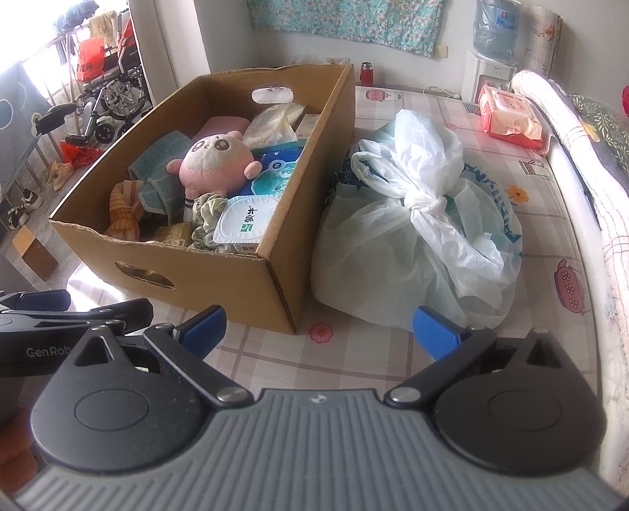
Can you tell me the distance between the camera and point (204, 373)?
0.205 ft

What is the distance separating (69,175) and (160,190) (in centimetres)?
212.5

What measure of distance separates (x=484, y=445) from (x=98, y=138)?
261.9cm

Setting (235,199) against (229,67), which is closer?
(235,199)

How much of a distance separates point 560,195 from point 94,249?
64.9 cm

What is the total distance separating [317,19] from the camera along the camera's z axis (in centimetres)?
157.4

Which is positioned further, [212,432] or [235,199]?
[235,199]

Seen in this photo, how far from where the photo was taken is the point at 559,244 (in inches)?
11.63

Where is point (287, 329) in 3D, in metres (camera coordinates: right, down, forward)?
(-0.028, 0.077, 0.248)

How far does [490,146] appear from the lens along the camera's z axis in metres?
0.45

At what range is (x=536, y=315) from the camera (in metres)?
0.24

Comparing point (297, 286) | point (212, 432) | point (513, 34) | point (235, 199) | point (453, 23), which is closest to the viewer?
point (212, 432)

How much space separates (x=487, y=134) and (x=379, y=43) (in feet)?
5.35

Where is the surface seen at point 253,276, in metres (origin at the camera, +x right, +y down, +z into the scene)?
(-0.042, 0.023, 0.187)

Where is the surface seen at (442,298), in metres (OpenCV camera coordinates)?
(0.100, 0.048, 0.222)

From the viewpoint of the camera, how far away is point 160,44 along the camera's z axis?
1295mm

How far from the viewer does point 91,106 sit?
129.0 cm

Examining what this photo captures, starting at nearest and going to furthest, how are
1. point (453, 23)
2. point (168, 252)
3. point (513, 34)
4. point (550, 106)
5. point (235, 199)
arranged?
1. point (168, 252)
2. point (235, 199)
3. point (550, 106)
4. point (513, 34)
5. point (453, 23)

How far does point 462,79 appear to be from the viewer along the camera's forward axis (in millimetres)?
1665

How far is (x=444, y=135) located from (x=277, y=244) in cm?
20.0

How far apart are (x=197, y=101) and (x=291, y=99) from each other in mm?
175

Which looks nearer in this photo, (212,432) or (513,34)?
(212,432)

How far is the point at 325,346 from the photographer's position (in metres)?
0.25
